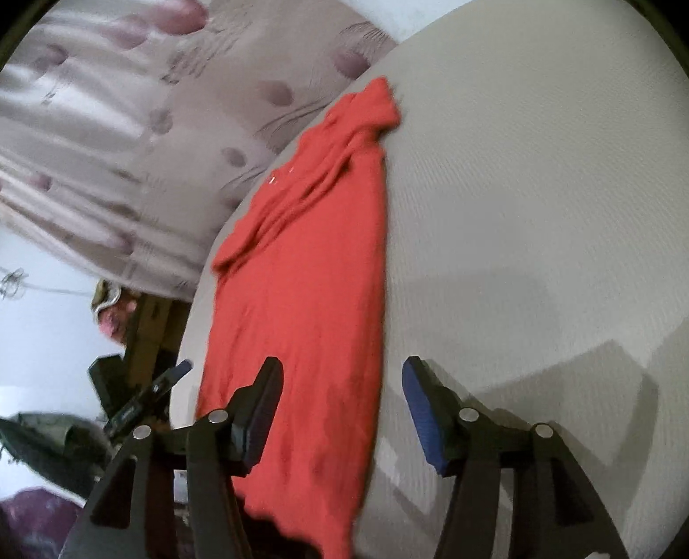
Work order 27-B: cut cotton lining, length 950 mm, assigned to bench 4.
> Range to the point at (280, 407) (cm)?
Somewhere near 17.3 cm.
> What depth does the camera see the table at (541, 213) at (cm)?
9.3 cm.
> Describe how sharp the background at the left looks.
Soft and somewhat blurry.
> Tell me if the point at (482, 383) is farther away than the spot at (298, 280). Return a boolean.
false
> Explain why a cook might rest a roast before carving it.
Resting a roast helps it keep more of its juices when it is carved.
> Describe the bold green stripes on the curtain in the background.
The curtain has no bold green stripes; it is pale with purplish rounded spots.
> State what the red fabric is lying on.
The red fabric is lying on a pale beige-grey surface.
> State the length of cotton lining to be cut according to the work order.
The cotton lining is to be cut to 950 mm.
